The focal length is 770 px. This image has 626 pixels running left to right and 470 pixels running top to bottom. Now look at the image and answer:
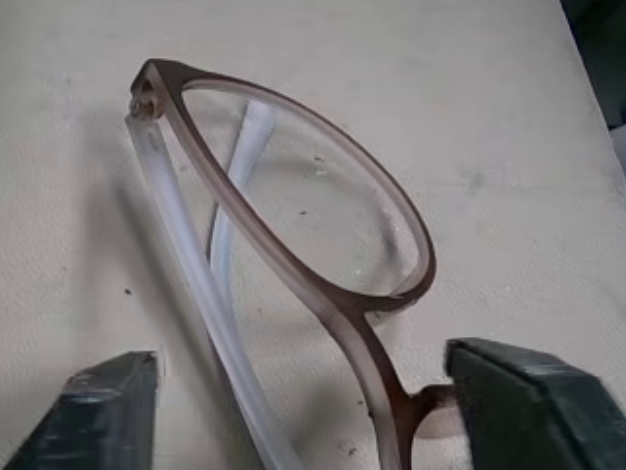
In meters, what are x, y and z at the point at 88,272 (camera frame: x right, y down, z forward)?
(-0.039, 0.006, 0.130)

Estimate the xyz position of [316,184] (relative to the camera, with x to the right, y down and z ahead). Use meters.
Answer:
(0.000, -0.009, 0.148)

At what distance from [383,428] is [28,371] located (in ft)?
0.190

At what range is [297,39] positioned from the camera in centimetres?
16.5

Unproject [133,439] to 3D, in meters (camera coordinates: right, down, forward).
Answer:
(-0.022, 0.025, 0.092)

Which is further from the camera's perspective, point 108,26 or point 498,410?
point 108,26

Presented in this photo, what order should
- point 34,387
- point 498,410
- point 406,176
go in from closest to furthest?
1. point 498,410
2. point 34,387
3. point 406,176

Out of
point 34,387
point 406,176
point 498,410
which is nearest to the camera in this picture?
point 498,410

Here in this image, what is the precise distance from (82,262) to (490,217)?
0.077m

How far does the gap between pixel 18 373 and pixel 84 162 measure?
42mm

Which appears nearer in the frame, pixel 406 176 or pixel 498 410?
pixel 498 410

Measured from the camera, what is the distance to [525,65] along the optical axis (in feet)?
0.569

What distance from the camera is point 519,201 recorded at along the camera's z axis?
15.5 cm

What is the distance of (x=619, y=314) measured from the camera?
5.79 inches

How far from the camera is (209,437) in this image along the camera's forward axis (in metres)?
0.121

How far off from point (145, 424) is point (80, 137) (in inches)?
2.50

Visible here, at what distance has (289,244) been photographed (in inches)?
5.54

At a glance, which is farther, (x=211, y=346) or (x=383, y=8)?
(x=383, y=8)

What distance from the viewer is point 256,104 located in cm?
15.4

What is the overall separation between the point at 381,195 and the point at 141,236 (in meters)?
0.046

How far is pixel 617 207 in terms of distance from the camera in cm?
15.9

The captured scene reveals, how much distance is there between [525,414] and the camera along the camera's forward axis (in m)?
0.084

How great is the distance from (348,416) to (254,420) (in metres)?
0.016
